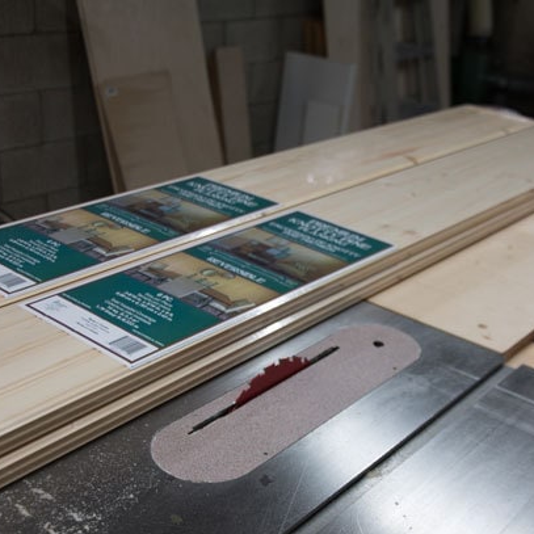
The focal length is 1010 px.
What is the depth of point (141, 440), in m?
0.94
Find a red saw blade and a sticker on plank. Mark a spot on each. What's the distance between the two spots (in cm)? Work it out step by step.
Red saw blade: at (270, 378), depth ~ 102.6 cm
Sticker on plank: at (205, 285), depth ~ 110.2 cm
Gap across the image ~ 12.3 cm
Depth gap = 110.2 - 102.6 = 7.6 cm
Distance = sqrt(gap across the image**2 + depth gap**2) = sqrt(12.3**2 + 7.6**2) = 14.5 cm
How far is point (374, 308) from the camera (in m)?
1.18
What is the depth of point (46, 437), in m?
0.91
